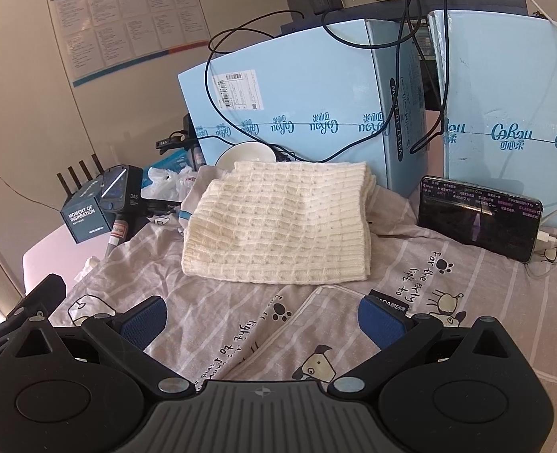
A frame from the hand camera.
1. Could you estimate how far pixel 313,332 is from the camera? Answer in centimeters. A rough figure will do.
About 27 cm
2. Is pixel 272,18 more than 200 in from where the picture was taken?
No
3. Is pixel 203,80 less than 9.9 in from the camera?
No
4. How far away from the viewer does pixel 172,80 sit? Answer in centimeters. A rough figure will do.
About 186 cm
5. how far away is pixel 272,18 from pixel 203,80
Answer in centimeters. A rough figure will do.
About 256 cm
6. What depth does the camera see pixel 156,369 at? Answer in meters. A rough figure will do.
About 0.06 m
